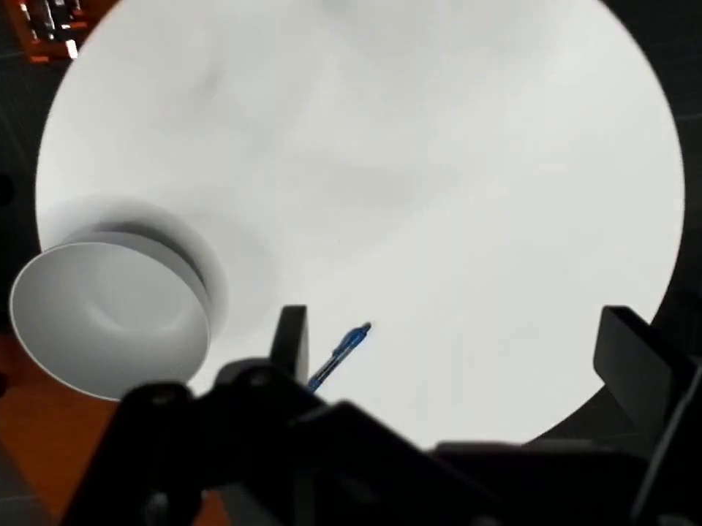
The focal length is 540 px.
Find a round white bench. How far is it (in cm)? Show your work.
Position in the image: (477, 190)
Edge pixels: (37, 223), (682, 223)
Apparent span = 682 − 37 = 645 px
Actual span ≈ 60.2 cm
Distance = focal length × actual span ÷ apparent span = 540 × 60.2 ÷ 645 = 50.4 cm
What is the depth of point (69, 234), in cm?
50.1
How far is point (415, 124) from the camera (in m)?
0.454
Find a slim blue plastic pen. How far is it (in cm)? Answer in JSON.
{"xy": [340, 356], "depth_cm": 56.2}
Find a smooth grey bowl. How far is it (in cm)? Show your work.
Position in the image: (110, 316)
Edge pixels: (18, 339), (205, 291)
Apparent span = √((205 − 18)² + (339 − 291)²) = 193 px
Actual span ≈ 17.3 cm
Distance = focal length × actual span ÷ apparent span = 540 × 17.3 ÷ 193 = 48.4 cm
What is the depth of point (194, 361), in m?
0.499
